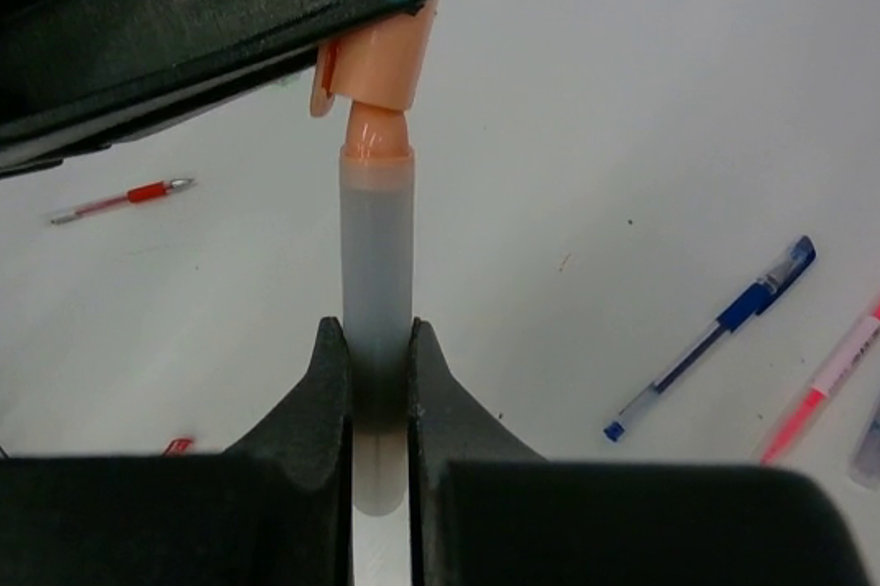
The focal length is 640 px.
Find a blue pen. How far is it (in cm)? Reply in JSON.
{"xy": [759, 297], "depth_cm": 32.9}
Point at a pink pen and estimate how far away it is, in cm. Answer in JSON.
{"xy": [852, 347], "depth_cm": 30.8}
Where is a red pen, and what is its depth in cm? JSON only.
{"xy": [163, 189], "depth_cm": 48.6}
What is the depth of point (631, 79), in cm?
42.3
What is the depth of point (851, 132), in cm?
36.4
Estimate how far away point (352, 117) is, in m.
0.115
